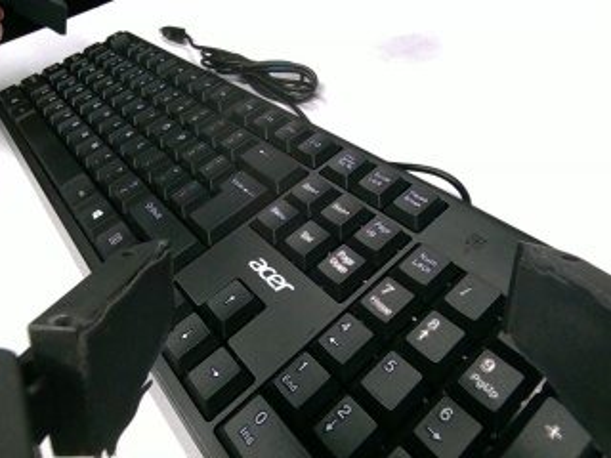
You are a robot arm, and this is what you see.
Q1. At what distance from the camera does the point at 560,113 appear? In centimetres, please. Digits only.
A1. 21.4

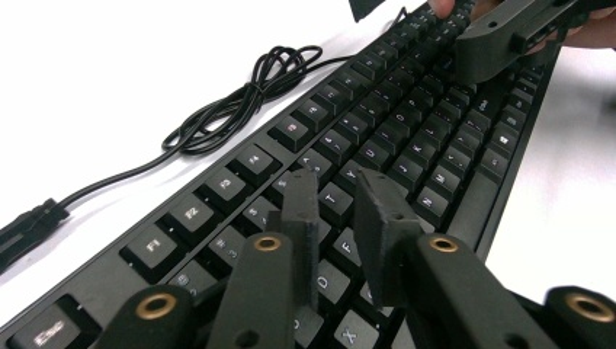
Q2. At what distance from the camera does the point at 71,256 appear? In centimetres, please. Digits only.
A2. 13.2

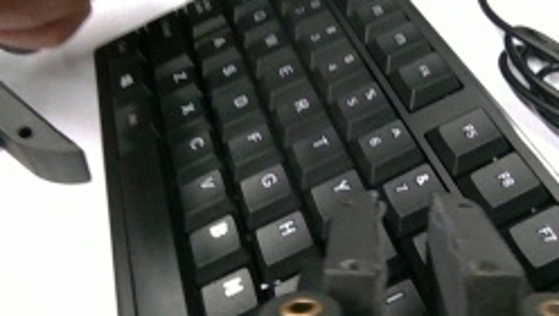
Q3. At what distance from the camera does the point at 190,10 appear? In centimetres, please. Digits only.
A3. 22.6

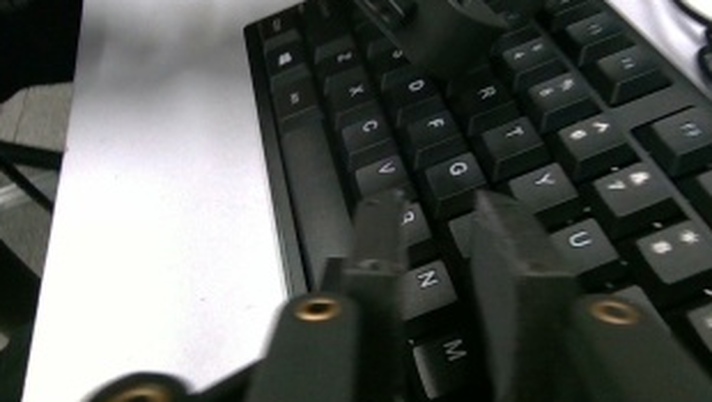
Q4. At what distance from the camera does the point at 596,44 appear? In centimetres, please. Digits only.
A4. 14.9

